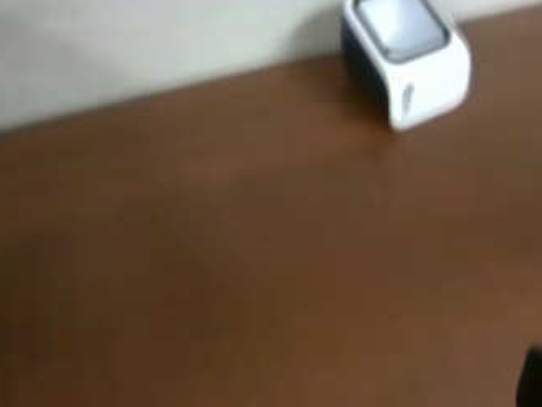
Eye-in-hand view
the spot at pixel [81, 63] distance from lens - 55.2 centimetres.
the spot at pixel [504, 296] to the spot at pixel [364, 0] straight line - 30.1 centimetres.
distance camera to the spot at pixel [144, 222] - 49.5 centimetres.
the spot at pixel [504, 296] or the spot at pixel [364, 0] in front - The spot at pixel [504, 296].
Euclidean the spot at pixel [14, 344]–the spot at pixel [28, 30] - 29.5 centimetres.
